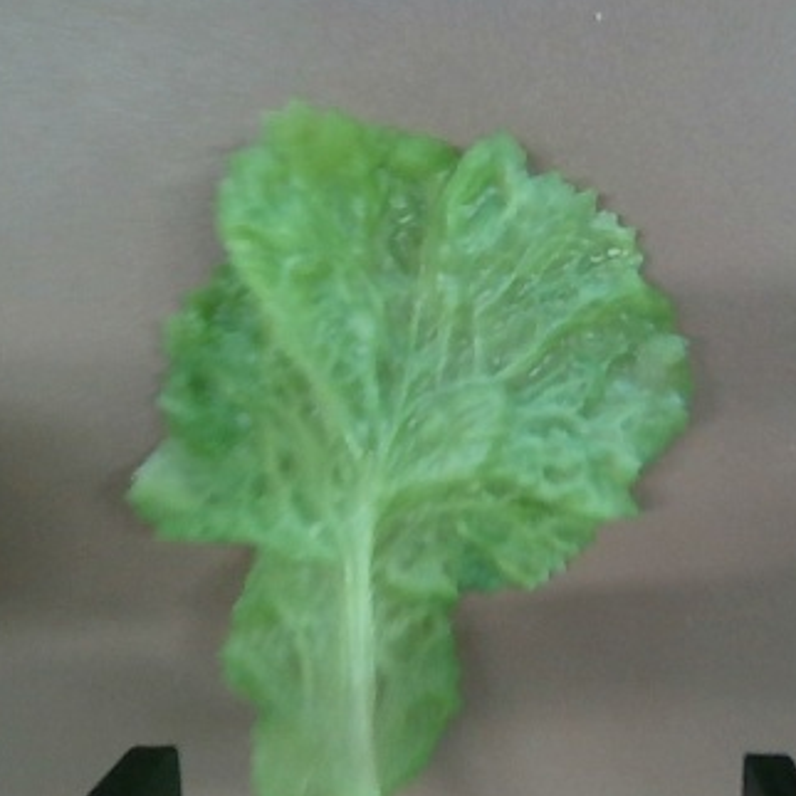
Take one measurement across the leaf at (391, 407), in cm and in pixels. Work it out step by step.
Real span ≈ 13.6 cm
Edge pixels: (232, 683), (529, 169)
Apparent span = √((529 - 232)² + (683 - 169)²) = 594 px
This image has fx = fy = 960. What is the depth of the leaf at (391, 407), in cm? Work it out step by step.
Distance = focal length × real span / apparent span = 960 × 13.6 / 594 = 22.0 cm
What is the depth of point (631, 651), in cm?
24.3
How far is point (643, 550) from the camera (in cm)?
23.7
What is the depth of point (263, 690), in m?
0.220
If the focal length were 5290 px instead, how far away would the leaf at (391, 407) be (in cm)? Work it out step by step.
Distance = focal length × real span / apparent span = 5290 × 13.6 / 594 = 121.1 cm
